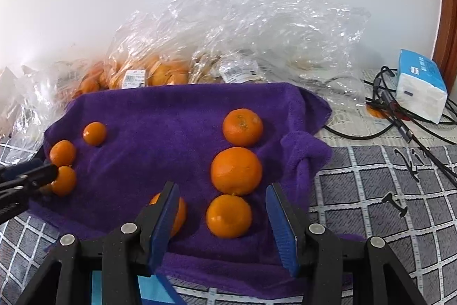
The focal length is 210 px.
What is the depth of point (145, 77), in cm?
32.2
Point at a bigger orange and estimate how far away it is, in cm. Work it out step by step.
Pixel: (236, 171)
Opposite edges: (210, 166), (262, 175)
Size in pixels = sqrt((262 - 210)**2 + (175 - 166)**2) = 53 px
Actual size ~ 4.2 cm
Depth = focal length * actual size / size in pixels = 210 * 4.2 / 53 = 16.6 cm
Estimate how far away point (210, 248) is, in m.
0.149
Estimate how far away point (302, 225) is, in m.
0.076
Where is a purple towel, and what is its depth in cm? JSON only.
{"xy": [162, 126], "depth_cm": 26.5}
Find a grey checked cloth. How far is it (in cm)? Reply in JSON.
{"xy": [374, 209], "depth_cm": 14.6}
